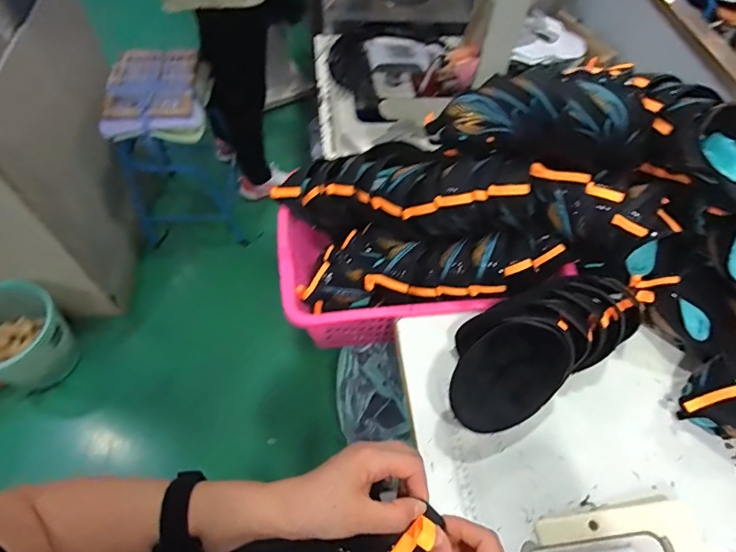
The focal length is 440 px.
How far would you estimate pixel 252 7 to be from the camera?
130.9 centimetres

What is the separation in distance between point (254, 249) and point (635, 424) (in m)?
1.36

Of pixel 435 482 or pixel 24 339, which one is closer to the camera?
pixel 435 482

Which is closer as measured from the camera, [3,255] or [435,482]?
[435,482]

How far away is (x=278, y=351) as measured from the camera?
1600 mm

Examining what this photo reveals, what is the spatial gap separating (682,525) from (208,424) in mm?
1309

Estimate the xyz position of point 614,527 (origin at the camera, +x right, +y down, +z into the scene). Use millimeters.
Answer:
(321, 326, 568)

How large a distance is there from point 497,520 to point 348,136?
816 millimetres

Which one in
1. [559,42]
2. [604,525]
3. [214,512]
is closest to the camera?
[214,512]

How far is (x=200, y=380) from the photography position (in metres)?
1.52

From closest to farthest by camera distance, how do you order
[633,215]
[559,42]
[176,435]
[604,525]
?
[604,525], [633,215], [559,42], [176,435]

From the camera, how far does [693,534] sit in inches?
22.71

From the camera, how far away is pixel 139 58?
1303mm

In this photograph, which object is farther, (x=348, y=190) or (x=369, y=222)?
(x=369, y=222)

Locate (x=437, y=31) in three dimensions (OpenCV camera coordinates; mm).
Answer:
(191, -669, 1210)

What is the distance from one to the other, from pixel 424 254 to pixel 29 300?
3.797 feet

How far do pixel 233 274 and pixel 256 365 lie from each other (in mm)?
341

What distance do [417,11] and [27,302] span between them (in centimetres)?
136.7

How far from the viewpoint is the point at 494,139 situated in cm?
65.9

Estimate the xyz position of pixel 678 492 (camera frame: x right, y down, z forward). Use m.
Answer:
(0.434, 0.302, 0.608)

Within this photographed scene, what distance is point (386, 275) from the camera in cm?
71.3

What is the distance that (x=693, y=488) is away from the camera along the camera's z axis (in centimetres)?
61.5

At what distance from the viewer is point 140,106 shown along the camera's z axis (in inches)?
48.04
